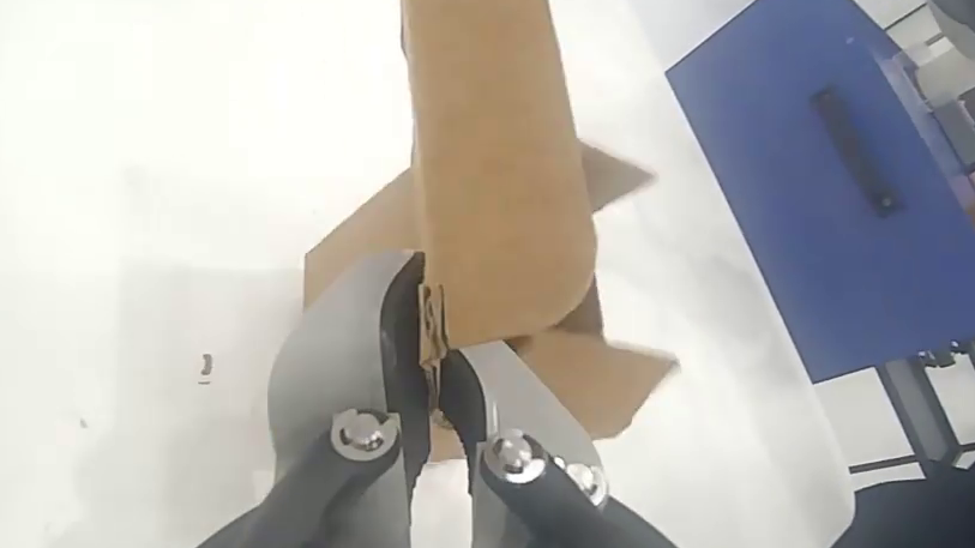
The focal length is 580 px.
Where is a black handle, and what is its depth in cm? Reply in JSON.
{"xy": [829, 106], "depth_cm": 55.1}
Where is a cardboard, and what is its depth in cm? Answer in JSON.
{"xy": [499, 193], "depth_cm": 9.4}
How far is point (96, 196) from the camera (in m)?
0.210
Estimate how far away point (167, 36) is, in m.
0.257
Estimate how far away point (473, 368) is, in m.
0.105
